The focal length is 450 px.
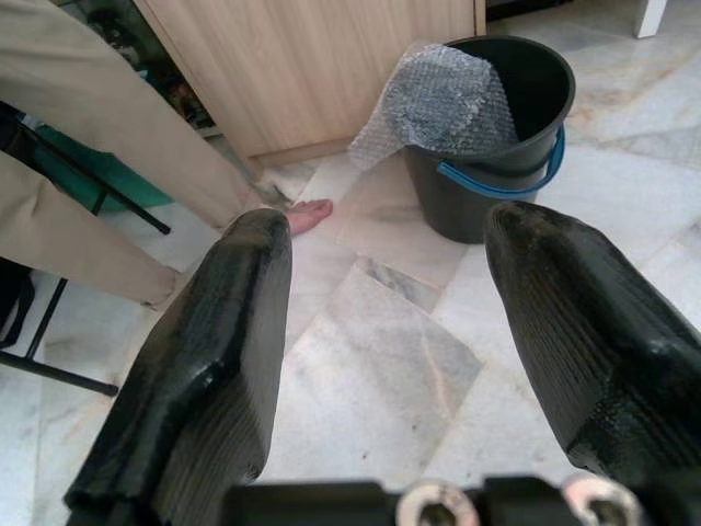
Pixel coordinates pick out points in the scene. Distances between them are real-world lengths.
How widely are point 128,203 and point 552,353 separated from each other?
1.084 m

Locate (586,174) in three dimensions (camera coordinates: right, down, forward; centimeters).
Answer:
(47.0, -16.2, 87.7)

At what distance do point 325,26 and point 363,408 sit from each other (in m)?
0.665

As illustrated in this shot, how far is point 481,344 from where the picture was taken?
75.9 cm

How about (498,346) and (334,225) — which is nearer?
(498,346)

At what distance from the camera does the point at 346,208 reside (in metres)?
0.986

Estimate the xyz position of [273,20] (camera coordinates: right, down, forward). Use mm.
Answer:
(-133, -411, 771)

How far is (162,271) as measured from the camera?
842 mm

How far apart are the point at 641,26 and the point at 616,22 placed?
8.0cm

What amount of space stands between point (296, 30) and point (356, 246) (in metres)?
0.420

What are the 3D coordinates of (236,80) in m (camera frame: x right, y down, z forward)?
(-0.226, -0.350, 0.881)

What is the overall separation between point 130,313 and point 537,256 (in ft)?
3.514

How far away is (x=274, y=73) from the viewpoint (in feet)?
2.839

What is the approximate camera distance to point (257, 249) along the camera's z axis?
0.072 meters

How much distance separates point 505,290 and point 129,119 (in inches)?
29.39

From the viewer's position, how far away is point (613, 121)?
92.4cm

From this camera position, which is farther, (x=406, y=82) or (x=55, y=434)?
(x=55, y=434)

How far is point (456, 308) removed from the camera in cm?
80.5

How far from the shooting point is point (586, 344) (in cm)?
6.2

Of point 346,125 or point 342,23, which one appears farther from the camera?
point 346,125

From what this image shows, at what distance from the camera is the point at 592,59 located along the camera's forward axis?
102.9cm
